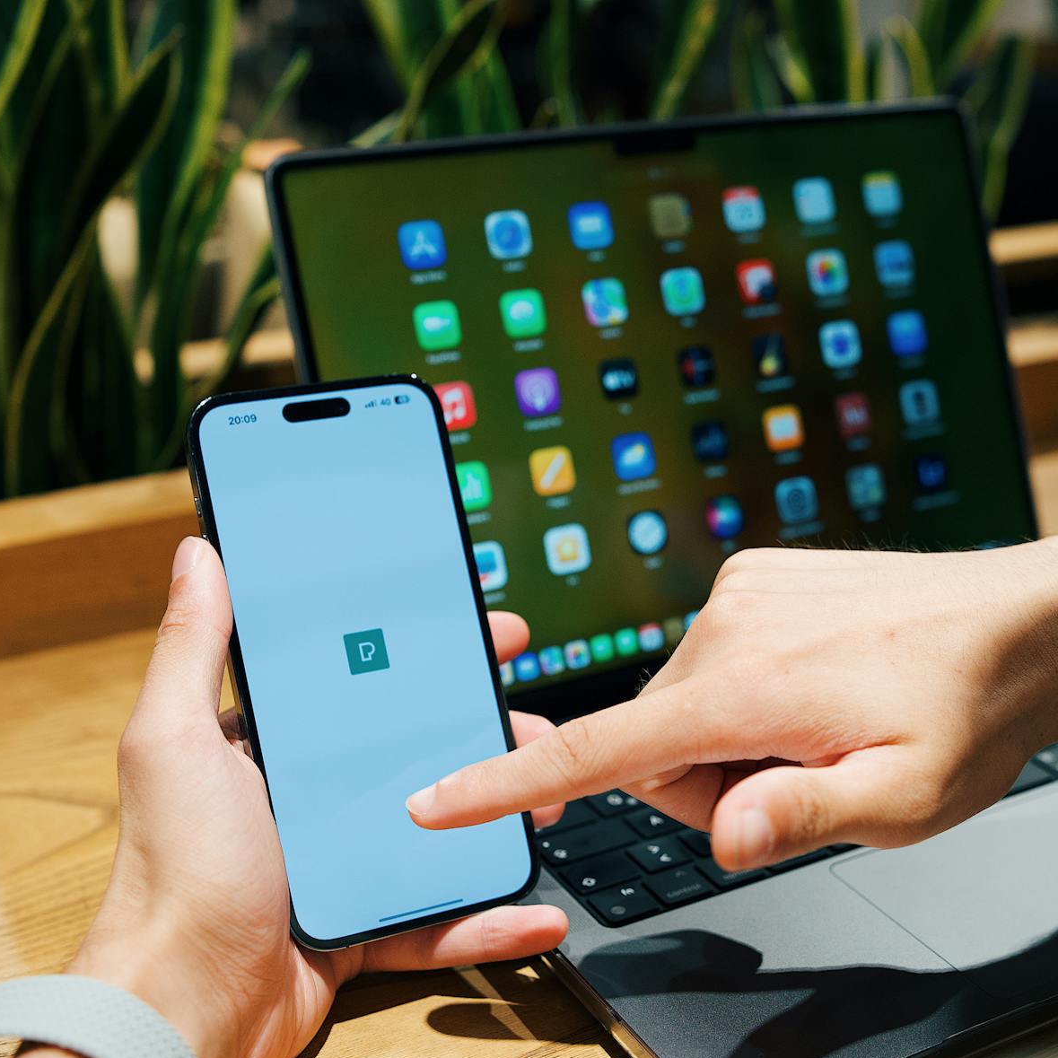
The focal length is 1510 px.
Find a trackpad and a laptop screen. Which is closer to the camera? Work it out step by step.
Trackpad: at (1054, 880), depth ≈ 54.7 cm
Laptop screen: at (670, 350), depth ≈ 69.6 cm
Depths: 54.7 < 69.6
Answer: trackpad
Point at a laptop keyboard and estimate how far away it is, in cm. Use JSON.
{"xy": [680, 854], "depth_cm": 55.7}
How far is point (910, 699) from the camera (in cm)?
46.6
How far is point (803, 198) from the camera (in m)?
0.732
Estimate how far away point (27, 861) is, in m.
0.594
